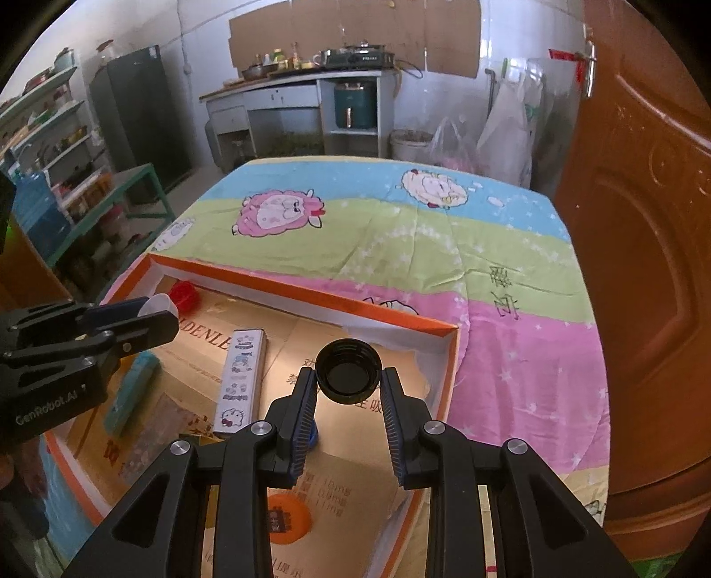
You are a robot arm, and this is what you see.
the orange cap @ (285, 520) observed depth (inches): 4.2
nearest to cam (the green stand @ (158, 191)|the black bottle cap @ (349, 371)): black bottle cap
distance from the orange cap @ (285, 520) to the green stand @ (158, 191) (inches): 65.7
camera-to-spot at pixel (230, 200) distance (inches): 13.8
the spot at pixel (426, 360)-to-spot at pixel (281, 307) depth gap (inches): 1.5
viewer distance to the spot at pixel (410, 150) (inches): 54.0
the white patterned box @ (240, 380) distance to camera (inches): 6.2
lens-to-spot at pixel (374, 282) distance (inches): 8.9
